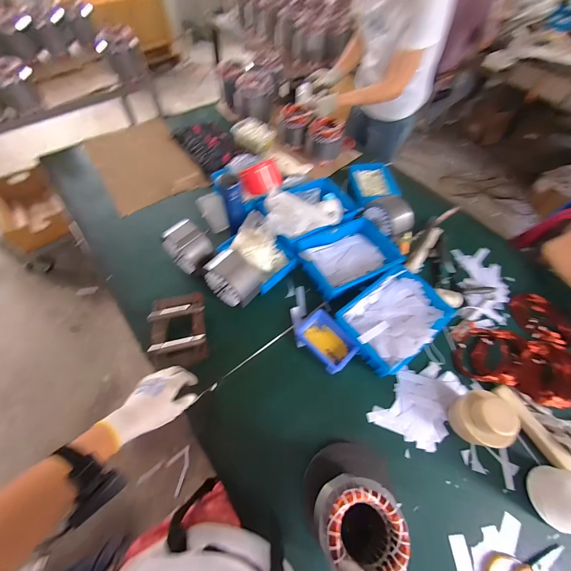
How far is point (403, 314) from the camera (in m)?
0.701
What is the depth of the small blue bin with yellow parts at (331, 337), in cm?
72.0
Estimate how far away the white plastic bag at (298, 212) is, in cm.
80.7
